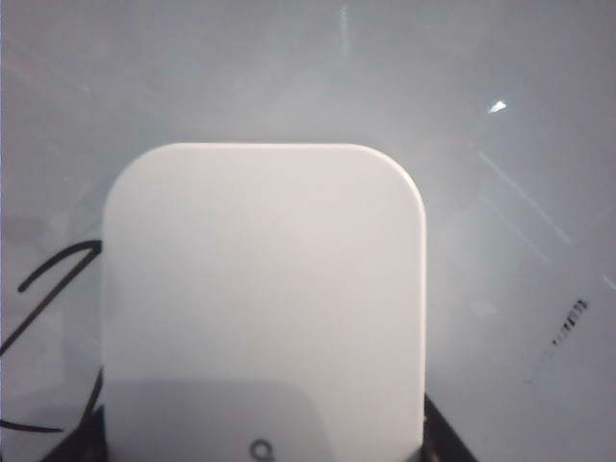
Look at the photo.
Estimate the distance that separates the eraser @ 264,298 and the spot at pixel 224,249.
1.2 cm
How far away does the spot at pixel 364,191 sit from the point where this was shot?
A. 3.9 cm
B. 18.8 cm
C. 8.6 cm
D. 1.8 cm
C.
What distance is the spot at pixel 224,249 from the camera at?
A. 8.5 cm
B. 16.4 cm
A.
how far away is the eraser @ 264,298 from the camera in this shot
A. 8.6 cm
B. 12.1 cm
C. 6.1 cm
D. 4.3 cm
A.
